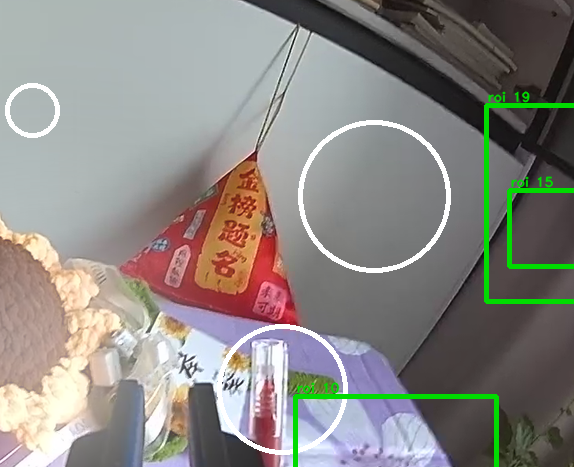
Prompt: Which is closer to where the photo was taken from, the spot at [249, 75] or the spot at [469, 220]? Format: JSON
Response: {"result": "spot at [249, 75]"}

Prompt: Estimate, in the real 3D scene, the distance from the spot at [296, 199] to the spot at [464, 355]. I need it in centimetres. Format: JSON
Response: {"result_cm": 53.2}

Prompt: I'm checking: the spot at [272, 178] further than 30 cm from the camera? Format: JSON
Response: {"result": true}

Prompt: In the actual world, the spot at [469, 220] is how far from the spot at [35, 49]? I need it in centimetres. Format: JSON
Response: {"result_cm": 75.9}

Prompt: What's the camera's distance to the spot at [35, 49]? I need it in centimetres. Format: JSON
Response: {"result_cm": 46.8}

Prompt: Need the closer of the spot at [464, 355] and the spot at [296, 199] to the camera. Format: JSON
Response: {"result": "spot at [296, 199]"}

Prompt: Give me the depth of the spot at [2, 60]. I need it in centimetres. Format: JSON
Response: {"result_cm": 45.7}

